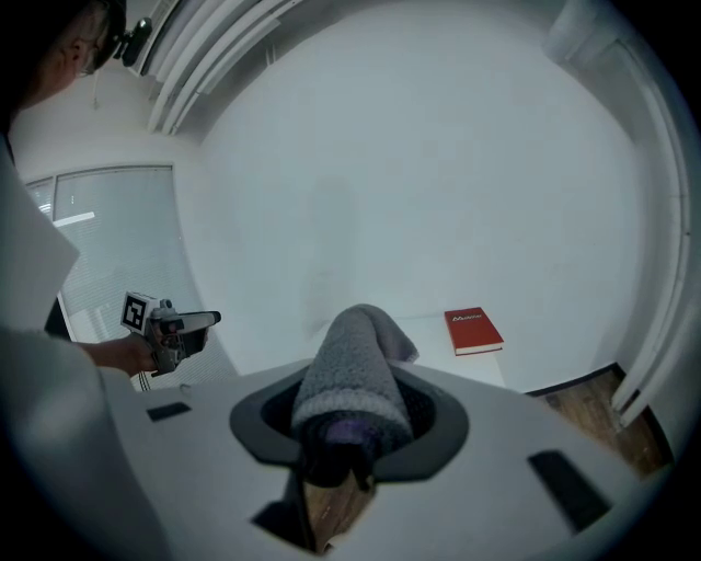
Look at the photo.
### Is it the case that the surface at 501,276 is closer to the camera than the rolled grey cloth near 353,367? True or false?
False.

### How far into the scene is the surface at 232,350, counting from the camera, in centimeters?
123.0

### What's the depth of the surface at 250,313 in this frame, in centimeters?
107.6

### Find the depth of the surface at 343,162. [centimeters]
67.7

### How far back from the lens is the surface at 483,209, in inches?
20.8

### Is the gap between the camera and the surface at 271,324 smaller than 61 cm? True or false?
False.

